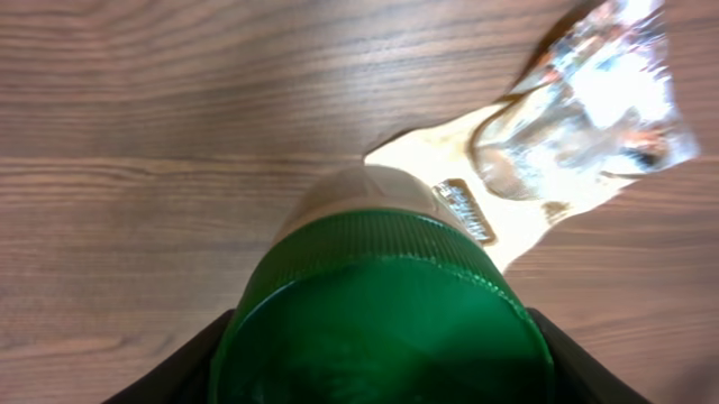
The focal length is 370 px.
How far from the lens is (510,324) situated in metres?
0.065

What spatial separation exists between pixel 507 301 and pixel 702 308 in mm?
471

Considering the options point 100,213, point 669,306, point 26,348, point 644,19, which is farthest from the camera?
point 669,306

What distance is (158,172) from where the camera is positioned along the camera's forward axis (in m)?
0.279

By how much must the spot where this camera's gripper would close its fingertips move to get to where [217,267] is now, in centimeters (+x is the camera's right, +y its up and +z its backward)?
(-12.2, -2.1, -21.5)

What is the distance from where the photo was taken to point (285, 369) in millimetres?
65

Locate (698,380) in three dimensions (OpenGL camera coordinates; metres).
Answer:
(0.388, -0.205, -0.418)

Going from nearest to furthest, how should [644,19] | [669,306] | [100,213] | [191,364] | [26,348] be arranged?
1. [191,364]
2. [644,19]
3. [100,213]
4. [26,348]
5. [669,306]

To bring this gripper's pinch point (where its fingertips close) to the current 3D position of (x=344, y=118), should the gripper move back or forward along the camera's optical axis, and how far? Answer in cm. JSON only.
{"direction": "forward", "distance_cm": 18.5}

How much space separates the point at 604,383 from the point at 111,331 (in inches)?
14.92

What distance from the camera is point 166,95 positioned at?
26.2 centimetres

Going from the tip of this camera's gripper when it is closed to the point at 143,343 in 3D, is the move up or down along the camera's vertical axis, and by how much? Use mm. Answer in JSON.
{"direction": "down", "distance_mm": 94}

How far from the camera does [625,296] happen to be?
36.7cm

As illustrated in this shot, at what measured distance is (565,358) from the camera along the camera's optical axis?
0.214 ft

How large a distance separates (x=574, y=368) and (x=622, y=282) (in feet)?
1.235

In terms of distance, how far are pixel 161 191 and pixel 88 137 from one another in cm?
6.2

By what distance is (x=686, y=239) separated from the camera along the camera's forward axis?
351mm

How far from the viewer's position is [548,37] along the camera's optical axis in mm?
275

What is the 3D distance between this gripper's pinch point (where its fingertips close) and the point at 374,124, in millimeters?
211

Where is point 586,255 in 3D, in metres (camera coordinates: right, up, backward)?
(0.215, -0.050, -0.345)

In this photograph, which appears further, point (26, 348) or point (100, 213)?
point (26, 348)

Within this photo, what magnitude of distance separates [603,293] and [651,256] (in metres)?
0.057

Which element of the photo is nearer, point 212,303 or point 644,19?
point 644,19

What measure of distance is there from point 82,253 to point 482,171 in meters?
0.324

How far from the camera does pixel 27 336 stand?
314mm

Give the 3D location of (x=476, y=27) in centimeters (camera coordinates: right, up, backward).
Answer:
(8.5, 13.0, -26.8)

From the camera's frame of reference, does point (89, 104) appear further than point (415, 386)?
Yes
